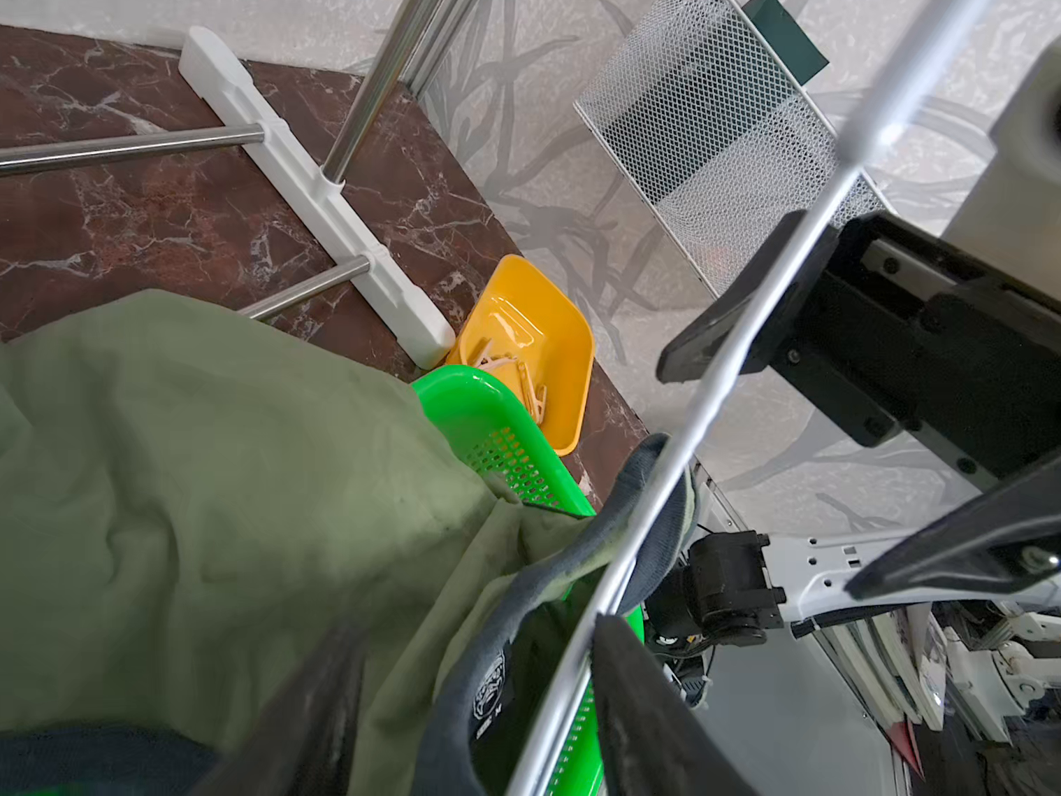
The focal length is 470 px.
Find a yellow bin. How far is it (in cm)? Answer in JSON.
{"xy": [536, 328], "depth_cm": 65.3}
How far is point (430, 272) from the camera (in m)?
0.585
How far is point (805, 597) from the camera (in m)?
0.411
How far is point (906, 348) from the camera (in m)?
0.172
